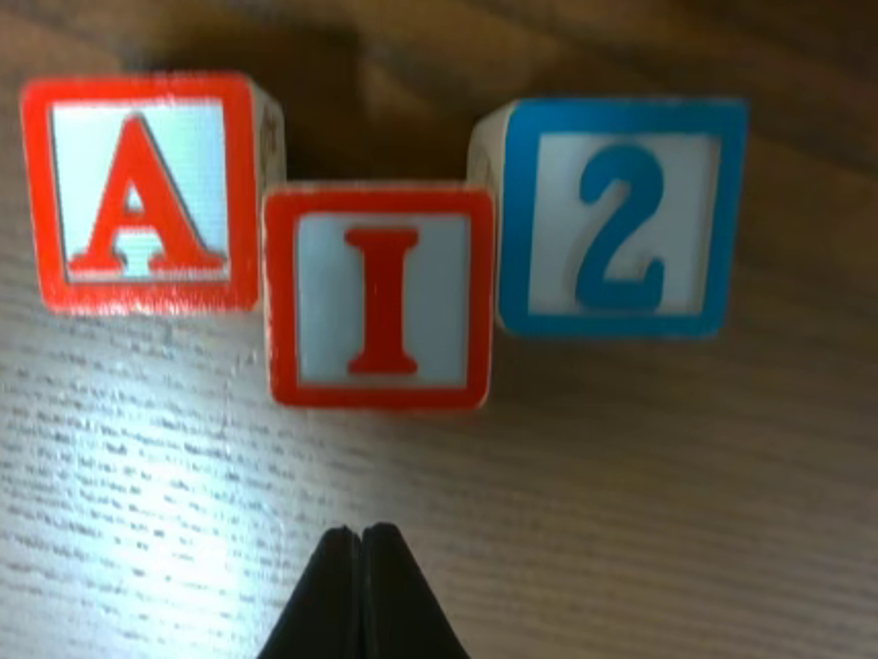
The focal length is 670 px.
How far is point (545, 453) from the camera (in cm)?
12.3
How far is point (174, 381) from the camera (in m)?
0.12
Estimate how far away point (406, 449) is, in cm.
12.3
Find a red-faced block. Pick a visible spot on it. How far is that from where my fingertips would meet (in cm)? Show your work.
Where the fingertips would meet: pixel (350, 577), depth ≈ 9.5 cm
Red-faced block: pixel (379, 252), depth ≈ 8.8 cm
Ahead = object depth - fingertip depth = 8.8 - 9.5 = -0.7 cm
Right of the fingertips ≈ 0.4 cm
Down from the fingertips ≈ -4.6 cm
Straight-line distance = √(ahead² + right² + down²) = √((-0.7)² + 0.4² + (-4.6)²) = 4.7 cm
